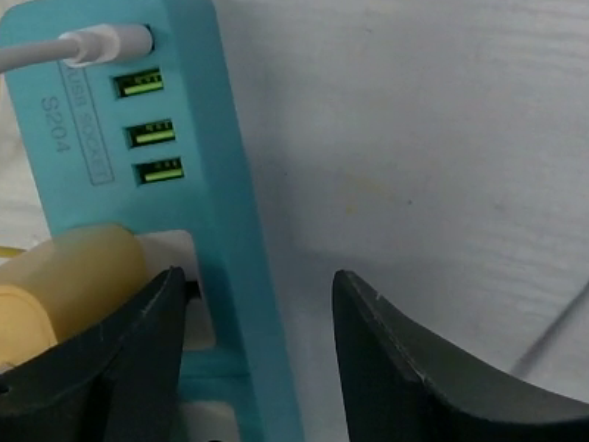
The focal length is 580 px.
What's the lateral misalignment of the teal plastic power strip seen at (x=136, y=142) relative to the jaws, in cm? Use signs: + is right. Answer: -2.9
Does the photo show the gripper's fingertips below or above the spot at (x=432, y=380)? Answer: above
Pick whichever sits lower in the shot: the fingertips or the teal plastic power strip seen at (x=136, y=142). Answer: the fingertips
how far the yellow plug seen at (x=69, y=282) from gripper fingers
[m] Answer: 0.048
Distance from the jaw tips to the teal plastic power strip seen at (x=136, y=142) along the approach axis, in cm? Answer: 2.1
